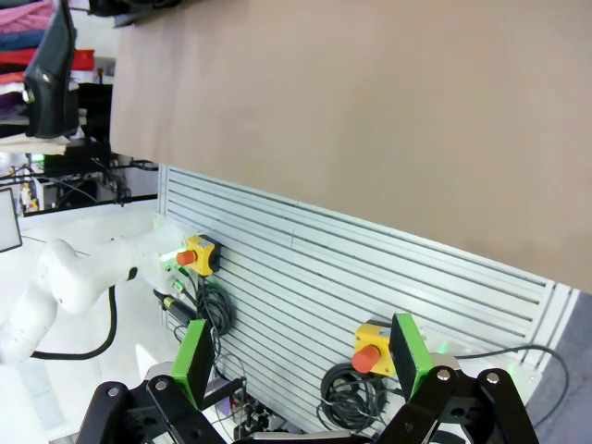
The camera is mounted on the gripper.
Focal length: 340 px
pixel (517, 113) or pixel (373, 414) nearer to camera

Pixel (517, 113).

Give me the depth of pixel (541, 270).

Around 30.0 cm.

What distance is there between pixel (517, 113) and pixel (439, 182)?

Around 12.2 cm.

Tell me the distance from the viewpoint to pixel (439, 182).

Around 36.0 cm.

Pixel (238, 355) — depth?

Around 86.9 cm.

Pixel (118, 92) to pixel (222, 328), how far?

Around 70.9 cm.

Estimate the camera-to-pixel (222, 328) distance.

Around 84.0 cm.

